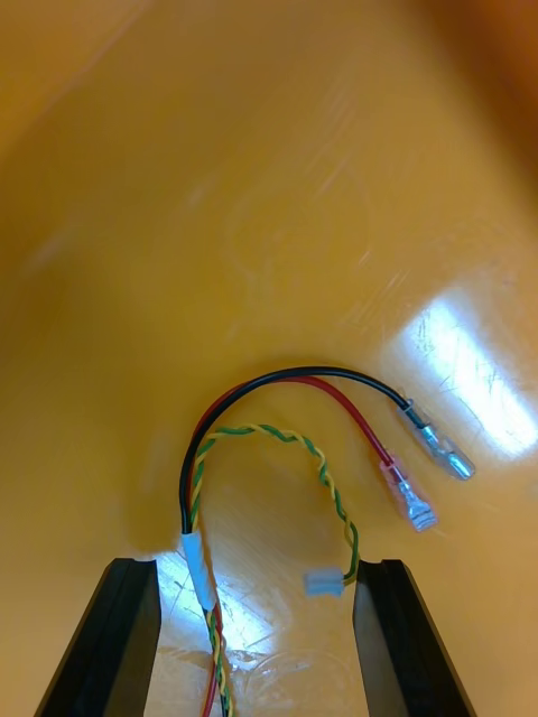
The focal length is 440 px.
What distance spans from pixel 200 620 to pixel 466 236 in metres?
0.117

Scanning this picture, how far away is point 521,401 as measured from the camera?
105mm

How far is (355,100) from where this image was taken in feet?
0.276

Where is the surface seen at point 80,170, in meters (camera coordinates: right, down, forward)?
(-0.035, -0.036, 0.085)

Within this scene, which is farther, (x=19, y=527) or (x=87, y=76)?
(x=19, y=527)

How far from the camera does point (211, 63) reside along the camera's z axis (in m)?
0.081

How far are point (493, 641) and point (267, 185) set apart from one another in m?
0.140

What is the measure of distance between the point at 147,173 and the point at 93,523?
0.083m

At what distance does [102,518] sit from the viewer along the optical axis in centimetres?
10.9

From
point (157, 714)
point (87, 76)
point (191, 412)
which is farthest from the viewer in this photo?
point (157, 714)

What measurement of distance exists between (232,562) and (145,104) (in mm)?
107

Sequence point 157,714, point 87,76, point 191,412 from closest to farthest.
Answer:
point 87,76, point 191,412, point 157,714

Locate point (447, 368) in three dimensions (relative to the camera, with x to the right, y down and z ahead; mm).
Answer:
(43, 2, 101)

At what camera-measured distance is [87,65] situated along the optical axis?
8.0cm

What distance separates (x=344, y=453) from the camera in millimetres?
106

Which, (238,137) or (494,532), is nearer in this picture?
(238,137)

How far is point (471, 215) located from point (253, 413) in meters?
0.063

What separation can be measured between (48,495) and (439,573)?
0.340 ft

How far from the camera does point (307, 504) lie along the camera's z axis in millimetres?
110

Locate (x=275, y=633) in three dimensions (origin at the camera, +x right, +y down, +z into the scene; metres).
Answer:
(0.004, 0.077, 0.122)

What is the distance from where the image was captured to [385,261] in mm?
94

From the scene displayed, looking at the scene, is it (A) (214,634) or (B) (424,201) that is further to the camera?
(A) (214,634)

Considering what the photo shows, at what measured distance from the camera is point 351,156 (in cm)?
8.7
